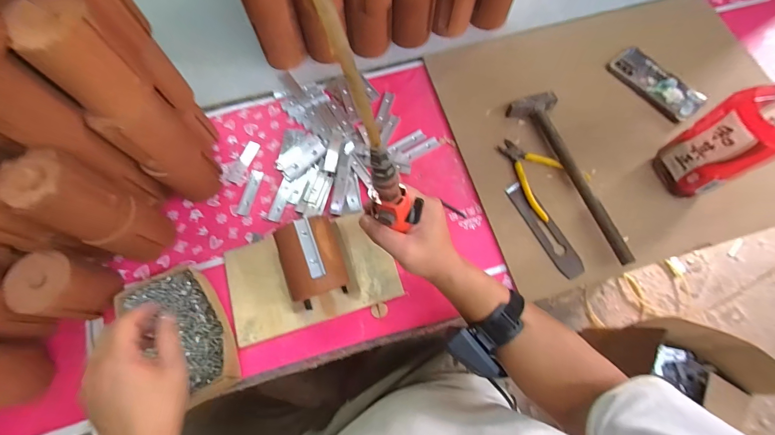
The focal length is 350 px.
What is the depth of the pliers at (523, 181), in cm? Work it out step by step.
Opposite edges: (504, 139), (549, 220)
True size across the line of sight: about 15.5 cm
Size in pixels = sqrt((549 - 504)^2 + (220 - 139)^2) = 93 px
Depth = focal length * true size / size in pixels = 350 * 15.5 / 93 = 58.3 cm
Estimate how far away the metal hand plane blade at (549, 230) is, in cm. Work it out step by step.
Opposite edges: (511, 183), (578, 276)
True size across the line of sight: about 17.9 cm
Size in pixels = sqrt((578 - 511)^2 + (276 - 183)^2) = 115 px
Depth = focal length * true size / size in pixels = 350 * 17.9 / 115 = 54.5 cm
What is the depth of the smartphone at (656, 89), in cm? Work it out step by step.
Opposite edges: (615, 56), (696, 113)
True size across the line of sight: about 17.5 cm
Size in pixels = sqrt((696 - 615)^2 + (113 - 56)^2) = 99 px
Depth = focal length * true size / size in pixels = 350 * 17.5 / 99 = 61.9 cm
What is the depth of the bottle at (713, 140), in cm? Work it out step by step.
Opposite edges: (654, 170), (774, 112)
True size across the line of sight: about 18.4 cm
Size in pixels = sqrt((774 - 654)^2 + (170 - 112)^2) = 133 px
Depth = focal length * true size / size in pixels = 350 * 18.4 / 133 = 48.4 cm
